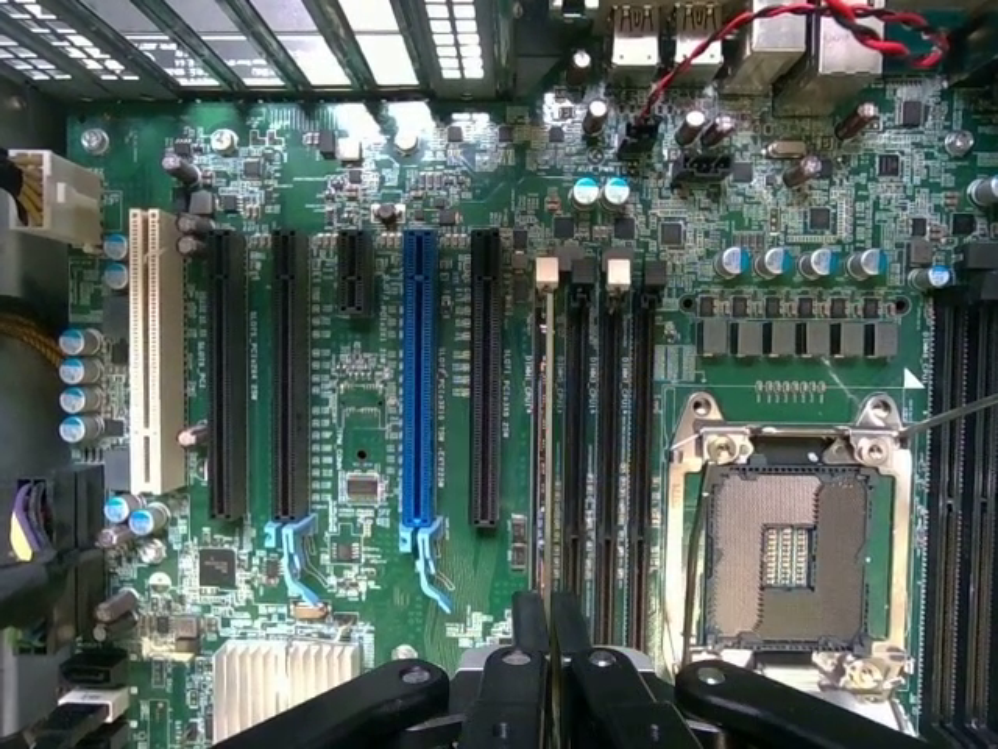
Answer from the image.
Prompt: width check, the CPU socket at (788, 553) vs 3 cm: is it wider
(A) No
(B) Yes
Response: (B) Yes

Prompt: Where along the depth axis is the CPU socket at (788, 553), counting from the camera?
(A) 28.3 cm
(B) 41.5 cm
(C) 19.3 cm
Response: (C) 19.3 cm

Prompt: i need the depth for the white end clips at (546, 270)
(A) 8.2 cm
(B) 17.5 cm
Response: (B) 17.5 cm

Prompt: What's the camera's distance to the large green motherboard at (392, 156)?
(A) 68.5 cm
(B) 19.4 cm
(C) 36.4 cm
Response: (B) 19.4 cm

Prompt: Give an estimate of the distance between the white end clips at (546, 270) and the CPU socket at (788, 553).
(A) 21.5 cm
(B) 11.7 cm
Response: (B) 11.7 cm

